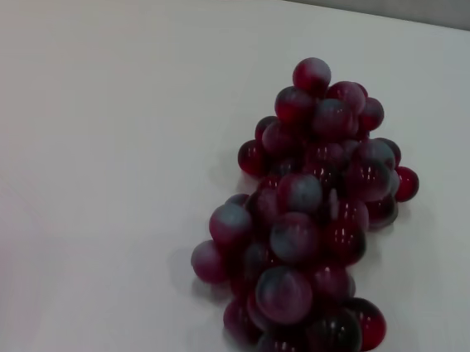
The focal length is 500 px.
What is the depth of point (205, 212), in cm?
27.5
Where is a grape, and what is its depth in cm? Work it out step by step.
Position in the image: (283, 292)
Endpoints: (255, 295), (312, 295)
Apparent span = 312 − 255 = 57 px
Physical span ≈ 2.1 cm
Depth = focal length × physical span / apparent span = 500 × 2.1 / 57 = 18.4 cm
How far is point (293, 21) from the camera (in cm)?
47.4
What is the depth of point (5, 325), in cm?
21.4
